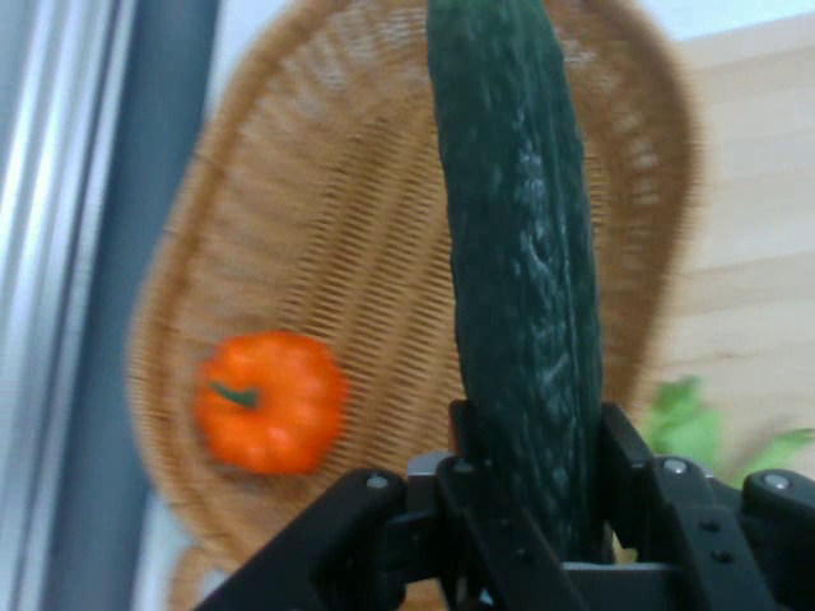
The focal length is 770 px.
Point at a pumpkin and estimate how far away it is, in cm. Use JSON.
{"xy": [270, 402], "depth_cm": 41.7}
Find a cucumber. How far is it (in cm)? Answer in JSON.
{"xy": [524, 280], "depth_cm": 15.2}
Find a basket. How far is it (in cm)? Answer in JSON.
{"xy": [333, 229], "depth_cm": 47.6}
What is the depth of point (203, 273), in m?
0.444
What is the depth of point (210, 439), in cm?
42.2
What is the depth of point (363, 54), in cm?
47.1
